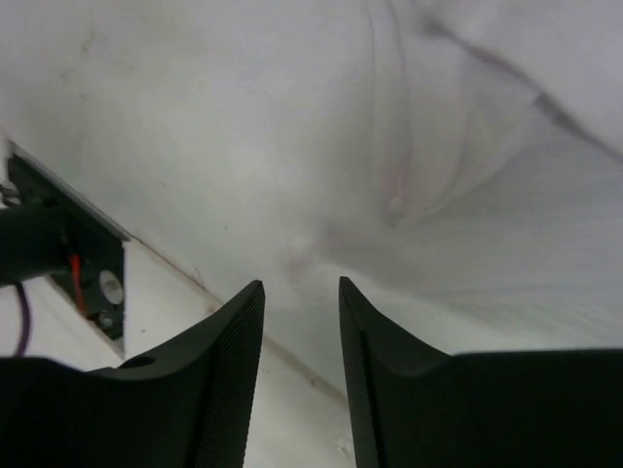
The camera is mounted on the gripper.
Please compare pixel [261, 441] and pixel [315, 346] and say which is nearer to the camera.
pixel [315, 346]

camera to pixel [69, 452] distance pls
Answer in inches.
1.5

What's the length of the vector from pixel [315, 346] to pixel [69, 452], in inches?
6.7

Between pixel [178, 232] and pixel [488, 47], how far is it, in inches?
7.8

